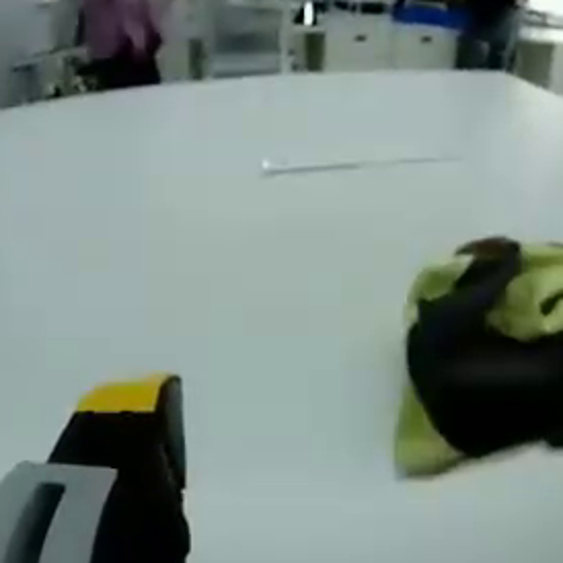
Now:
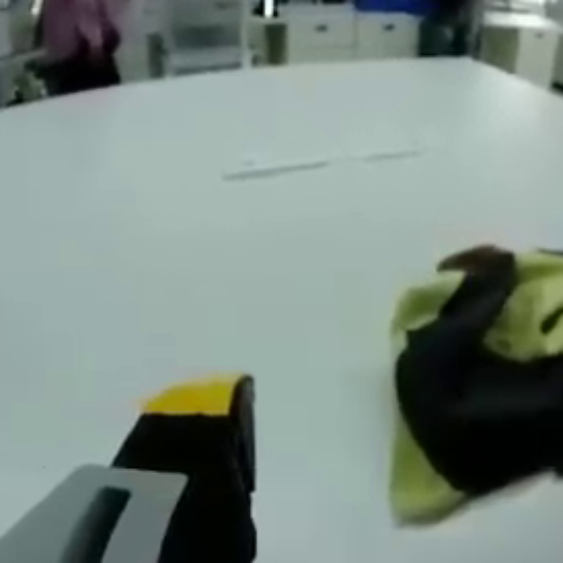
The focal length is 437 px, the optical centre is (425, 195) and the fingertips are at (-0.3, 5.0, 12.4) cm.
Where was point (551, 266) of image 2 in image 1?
[555, 256]
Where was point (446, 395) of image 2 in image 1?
[451, 365]
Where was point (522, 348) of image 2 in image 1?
[522, 326]
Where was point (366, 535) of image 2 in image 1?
[371, 486]
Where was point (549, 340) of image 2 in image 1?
[547, 320]
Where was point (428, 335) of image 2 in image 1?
[437, 310]
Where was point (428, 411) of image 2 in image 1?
[434, 378]
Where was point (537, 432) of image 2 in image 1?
[532, 402]
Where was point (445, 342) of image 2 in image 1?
[452, 317]
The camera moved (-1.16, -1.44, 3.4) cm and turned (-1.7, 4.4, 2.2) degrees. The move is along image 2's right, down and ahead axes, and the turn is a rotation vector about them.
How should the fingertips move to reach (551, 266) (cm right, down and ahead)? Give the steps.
Match in image 1: (555, 256)
Lens distortion: small
With the camera's turn undone = (555, 256) rotated by (1.7, -4.4, -2.2) degrees = (521, 237)
Disparity in x = 521 - 551 = -30 px
Pixels from centre = 521 - 425 = 96 px
Depth = (focal length * move right - pixels from centre * move ahead) / disparity = (437 * (-1.16) - 96 * 3.4) / (-30) = (-506.92 - 326.4) / (-30) = -833.32 / (-30) = 27.8 cm
Right of the camera: about 8.4 cm
Down from the camera: about 4.7 cm
From the fingertips = (right, down, depth) - fingertips = (8.4, 4.7, 27.8) - (-0.3, 5.0, 12.4) = (8.7, -0.3, 15.4) cm
If I closed now, would that point be between the fingertips? no
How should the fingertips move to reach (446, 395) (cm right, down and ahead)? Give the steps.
Match in image 1: (451, 365)
Lens distortion: too large to triangulate
Depth: about 19.6 cm
Right of the camera: about 1.0 cm
Down from the camera: about 9.7 cm
From the fingertips = (right, down, depth) - fingertips = (1.0, 9.7, 19.6) - (-0.3, 5.0, 12.4) = (1.3, 4.7, 7.2) cm
If I closed now, would that point be between the fingertips? no
